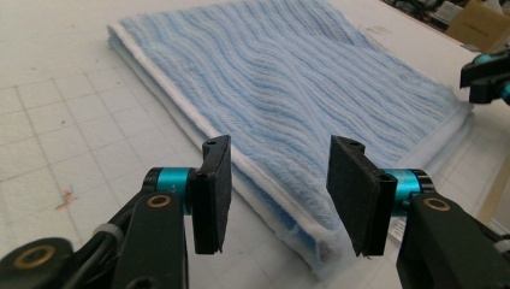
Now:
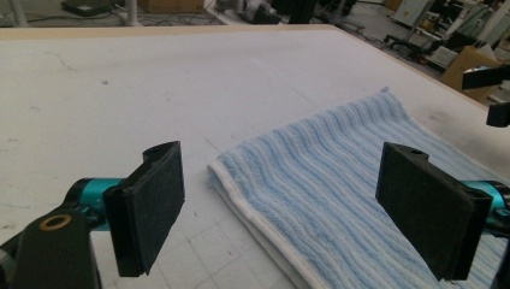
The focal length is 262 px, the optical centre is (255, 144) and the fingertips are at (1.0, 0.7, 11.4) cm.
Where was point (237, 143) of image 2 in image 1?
[137, 13]
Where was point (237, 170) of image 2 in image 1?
[132, 26]
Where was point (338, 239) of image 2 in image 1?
[208, 75]
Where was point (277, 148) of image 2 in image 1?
[176, 20]
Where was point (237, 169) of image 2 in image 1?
[132, 25]
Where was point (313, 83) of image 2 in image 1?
out of view
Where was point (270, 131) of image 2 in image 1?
[173, 10]
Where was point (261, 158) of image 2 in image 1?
[158, 22]
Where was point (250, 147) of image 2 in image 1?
[149, 16]
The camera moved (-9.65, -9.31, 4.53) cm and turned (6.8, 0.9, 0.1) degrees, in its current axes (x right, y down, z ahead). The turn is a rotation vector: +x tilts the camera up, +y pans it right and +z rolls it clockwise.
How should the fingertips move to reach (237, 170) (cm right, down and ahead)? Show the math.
Same point in image 1: (132, 26)
Lens distortion: small
Without the rotation = (132, 26) rotated by (-6.8, -0.9, -0.1) degrees = (132, 61)
Parallax in y = 61 − 170 = -109 px
Pixels from centre = 61 − 144 = -83 px
Depth = (focal length × move down − pixels from centre × move ahead) ÷ parallax = (262 × (-9.31) − (-83) × 4.53) ÷ (-109) = (-2439.22 − (-375.99)) ÷ (-109) = -2063.23 ÷ (-109) = 18.9 cm
Right of the camera = (x − centre x) × depth ÷ focal length = (237 − 255) × 18.9 ÷ 262 = -1.3 cm
Down from the camera = (y − centre y) × depth ÷ focal length = (170 − 144) × 18.9 ÷ 262 = 1.9 cm
Offset = (right, down, depth) − fingertips = (-1.3, 1.9, 18.9) − (1.0, 0.7, 11.4) = (-2.3, 1.2, 7.5) cm
Would the fingertips close on that exact spot? no
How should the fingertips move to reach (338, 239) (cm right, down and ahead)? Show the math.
Same point in image 1: (208, 75)
Lens distortion: small
Without the rotation = (208, 75) rotated by (-6.8, -0.9, -0.1) degrees = (205, 107)
Parallax in x = 205 − 338 = -133 px
Pixels from centre = 205 − 255 = -50 px
Depth = (focal length × move right − pixels from centre × move ahead) ÷ parallax = (262 × (-9.65) − (-50) × 4.53) ÷ (-133) = (-2528.3 − (-226.5)) ÷ (-133) = -2301.8 ÷ (-133) = 17.3 cm
Right of the camera = (x − centre x) × depth ÷ focal length = (338 − 255) × 17.3 ÷ 262 = 5.5 cm
Down from the camera = (y − centre y) × depth ÷ focal length = (239 − 144) × 17.3 ÷ 262 = 6.3 cm
Offset = (right, down, depth) − fingertips = (5.5, 6.3, 17.3) − (1.0, 0.7, 11.4) = (4.5, 5.6, 5.9) cm
Would the fingertips close on that exact spot? no
